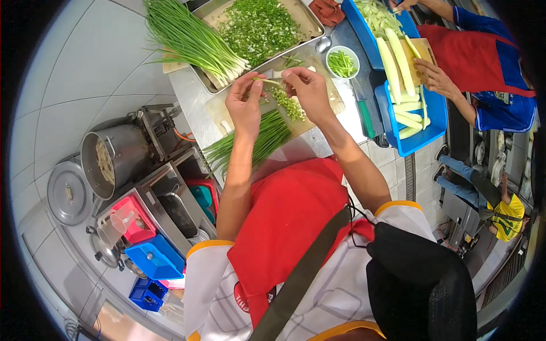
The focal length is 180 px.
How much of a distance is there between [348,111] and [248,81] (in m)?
0.318

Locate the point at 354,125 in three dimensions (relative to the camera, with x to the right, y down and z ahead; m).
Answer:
(0.232, -0.140, 0.491)

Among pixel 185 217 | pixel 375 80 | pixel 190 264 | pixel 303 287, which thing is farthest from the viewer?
pixel 185 217

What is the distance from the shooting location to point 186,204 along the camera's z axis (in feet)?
2.890

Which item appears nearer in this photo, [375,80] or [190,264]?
[190,264]

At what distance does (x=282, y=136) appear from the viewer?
47.6 centimetres

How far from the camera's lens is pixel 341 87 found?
0.449 m

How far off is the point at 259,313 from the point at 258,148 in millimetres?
397

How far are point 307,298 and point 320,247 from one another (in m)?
0.088

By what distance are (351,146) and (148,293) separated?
1224 millimetres

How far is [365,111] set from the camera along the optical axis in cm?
46.9

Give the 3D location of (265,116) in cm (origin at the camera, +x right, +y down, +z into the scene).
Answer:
(-3.4, -14.4, 45.0)

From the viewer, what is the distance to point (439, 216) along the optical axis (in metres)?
1.844

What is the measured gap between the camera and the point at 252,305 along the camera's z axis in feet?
0.540

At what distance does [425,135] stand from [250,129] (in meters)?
0.623

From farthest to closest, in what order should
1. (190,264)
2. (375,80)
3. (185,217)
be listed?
(185,217), (375,80), (190,264)

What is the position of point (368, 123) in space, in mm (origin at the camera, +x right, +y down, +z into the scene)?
(276, -149, 477)

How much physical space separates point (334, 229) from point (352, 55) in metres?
0.447

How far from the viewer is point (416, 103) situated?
1.498 feet

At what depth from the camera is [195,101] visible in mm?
450

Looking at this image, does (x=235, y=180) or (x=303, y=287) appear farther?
(x=235, y=180)

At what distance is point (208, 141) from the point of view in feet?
1.629
